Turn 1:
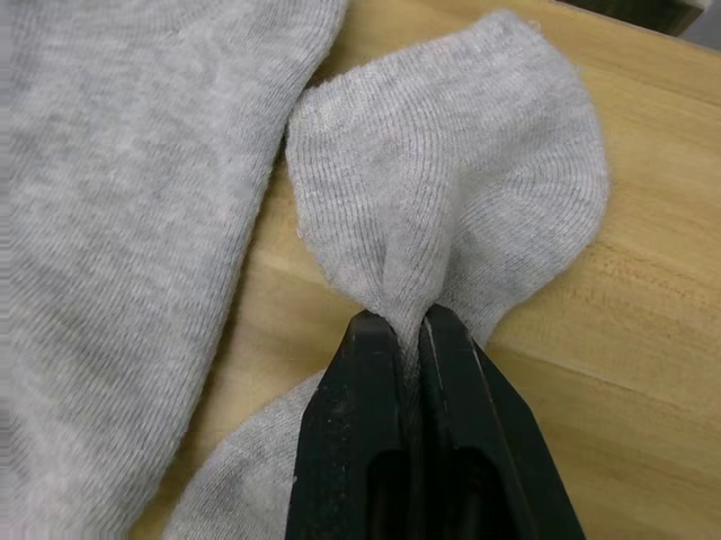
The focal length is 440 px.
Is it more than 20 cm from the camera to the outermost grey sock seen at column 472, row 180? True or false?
False.
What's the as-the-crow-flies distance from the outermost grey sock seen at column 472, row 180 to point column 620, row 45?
6.9 cm.
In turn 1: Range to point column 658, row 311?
11.3 cm.
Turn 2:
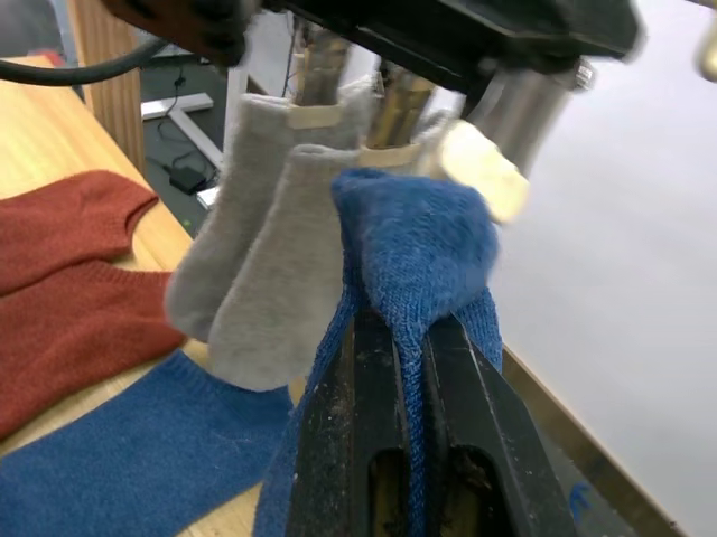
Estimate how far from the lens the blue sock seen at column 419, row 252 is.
7.6 cm.
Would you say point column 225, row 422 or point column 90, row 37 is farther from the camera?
Point column 90, row 37.
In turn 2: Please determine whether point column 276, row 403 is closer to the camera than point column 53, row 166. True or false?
True.
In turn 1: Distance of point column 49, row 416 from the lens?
8.4 cm.
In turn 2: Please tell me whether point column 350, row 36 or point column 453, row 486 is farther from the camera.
Point column 350, row 36.
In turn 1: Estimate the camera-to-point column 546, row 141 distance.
10.4 cm.
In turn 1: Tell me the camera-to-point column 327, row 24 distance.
10.2 cm.
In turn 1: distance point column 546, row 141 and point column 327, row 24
5.9 cm.
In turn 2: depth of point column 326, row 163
16.0 cm.
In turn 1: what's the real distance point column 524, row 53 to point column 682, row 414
9.9 cm.
